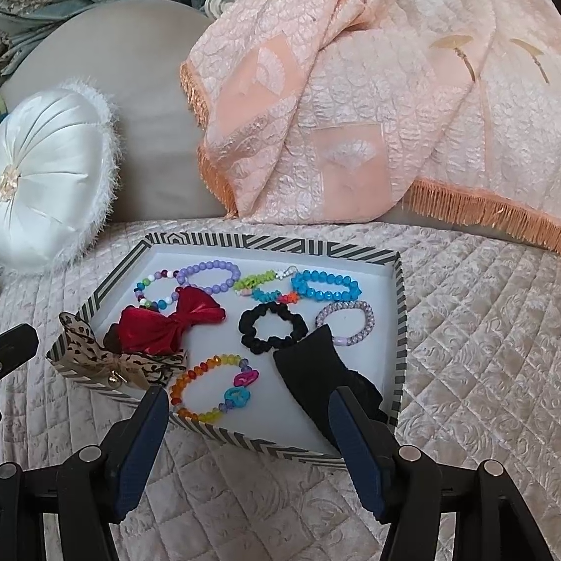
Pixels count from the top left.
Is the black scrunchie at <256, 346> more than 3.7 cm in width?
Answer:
yes
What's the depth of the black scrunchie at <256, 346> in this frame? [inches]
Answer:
about 10.9 in
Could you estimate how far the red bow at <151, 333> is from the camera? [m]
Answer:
about 0.285 m
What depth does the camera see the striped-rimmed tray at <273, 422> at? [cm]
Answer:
about 23.2 cm
